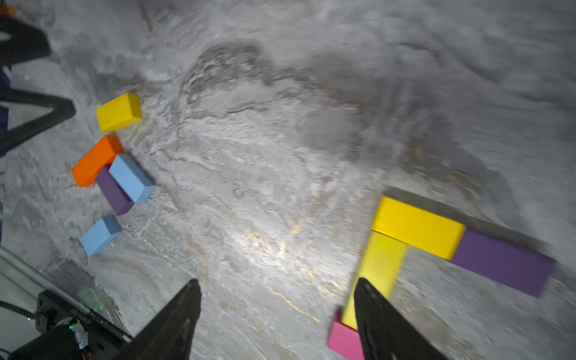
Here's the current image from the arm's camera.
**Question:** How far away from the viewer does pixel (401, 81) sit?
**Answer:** It's about 18.4cm away.

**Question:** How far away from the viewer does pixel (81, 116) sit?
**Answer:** It's about 30.1cm away.

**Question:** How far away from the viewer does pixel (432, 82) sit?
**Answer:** It's about 17.8cm away.

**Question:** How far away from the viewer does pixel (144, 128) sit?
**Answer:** It's about 26.5cm away.

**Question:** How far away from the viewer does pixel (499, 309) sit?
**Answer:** It's about 17.3cm away.

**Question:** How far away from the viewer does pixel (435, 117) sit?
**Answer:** It's about 17.9cm away.

